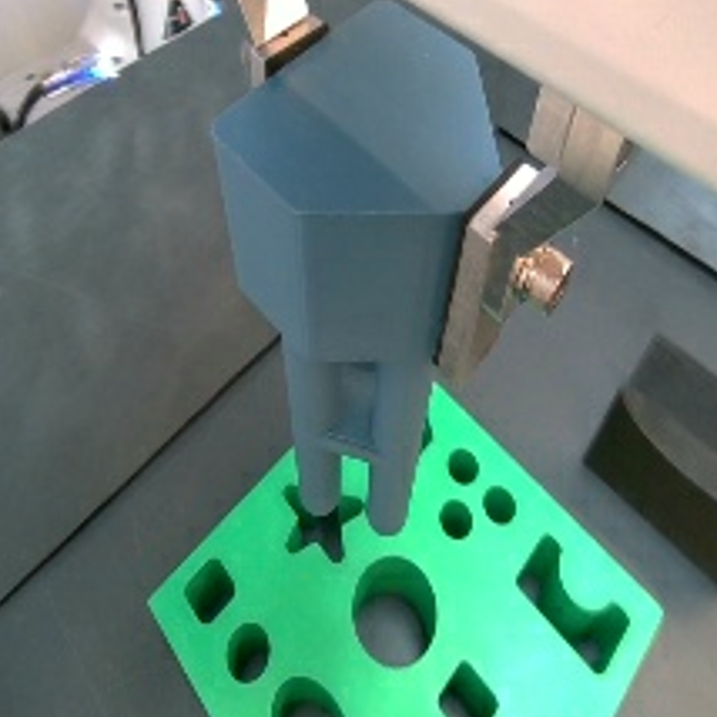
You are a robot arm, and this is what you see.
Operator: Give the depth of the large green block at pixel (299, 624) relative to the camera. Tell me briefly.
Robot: The large green block at pixel (299, 624) is at a depth of 31.3 centimetres.
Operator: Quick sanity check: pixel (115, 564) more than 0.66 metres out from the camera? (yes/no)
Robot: No.
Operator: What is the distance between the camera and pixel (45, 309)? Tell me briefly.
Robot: The distance from the camera to pixel (45, 309) is 35.9 centimetres.
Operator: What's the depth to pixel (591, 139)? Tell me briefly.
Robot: In this image, the depth of pixel (591, 139) is roughly 9.1 centimetres.
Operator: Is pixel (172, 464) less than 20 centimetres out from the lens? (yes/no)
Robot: No.
